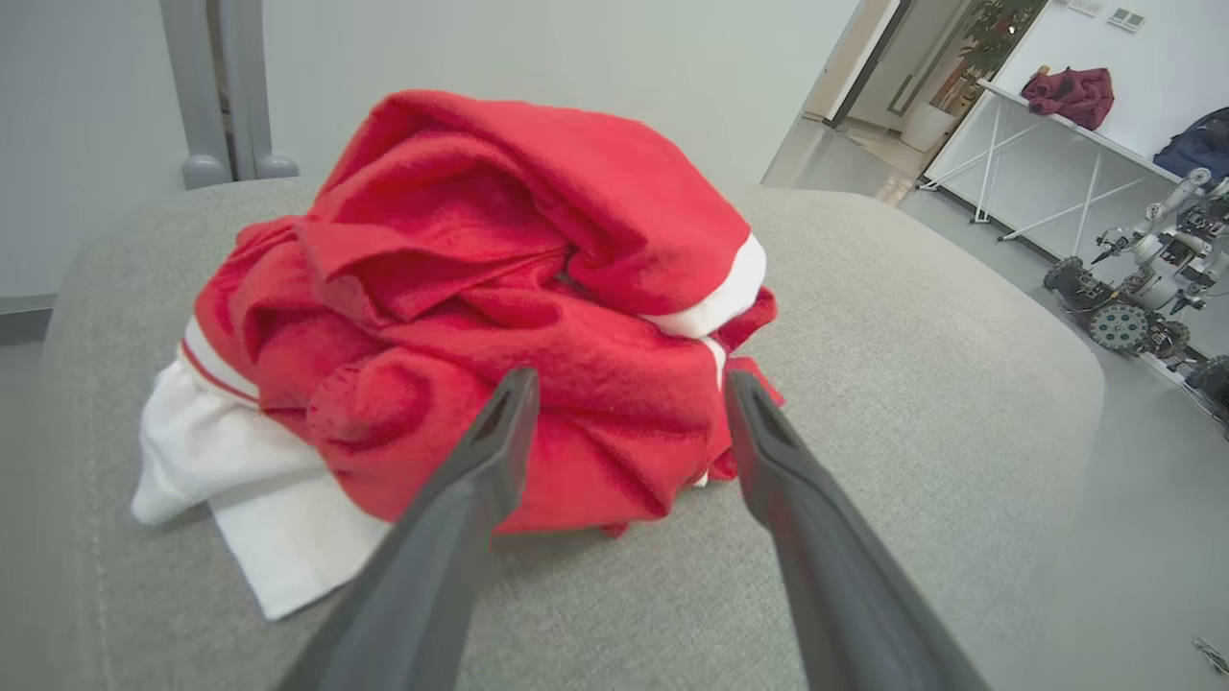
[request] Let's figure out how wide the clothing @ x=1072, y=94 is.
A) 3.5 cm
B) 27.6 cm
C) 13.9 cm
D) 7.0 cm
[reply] B) 27.6 cm
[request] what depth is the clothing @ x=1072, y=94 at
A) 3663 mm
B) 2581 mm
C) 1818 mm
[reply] B) 2581 mm
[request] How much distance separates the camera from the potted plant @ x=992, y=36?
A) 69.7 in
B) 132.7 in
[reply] B) 132.7 in
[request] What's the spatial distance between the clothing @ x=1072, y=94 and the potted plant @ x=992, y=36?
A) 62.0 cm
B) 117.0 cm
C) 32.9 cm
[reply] B) 117.0 cm
